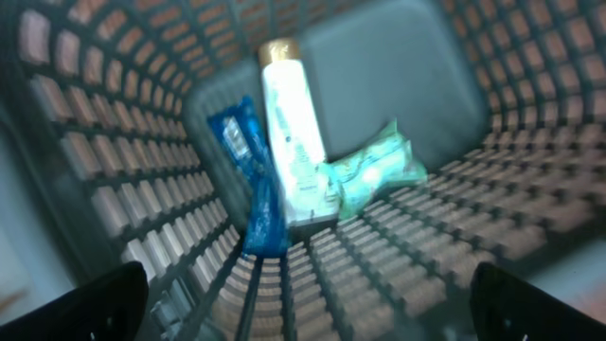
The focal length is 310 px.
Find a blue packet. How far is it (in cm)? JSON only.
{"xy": [237, 129], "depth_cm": 35.0}
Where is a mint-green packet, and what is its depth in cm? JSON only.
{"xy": [382, 167], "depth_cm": 34.6}
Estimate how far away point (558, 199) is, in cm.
22.0
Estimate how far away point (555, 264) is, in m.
0.17
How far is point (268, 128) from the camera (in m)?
0.36
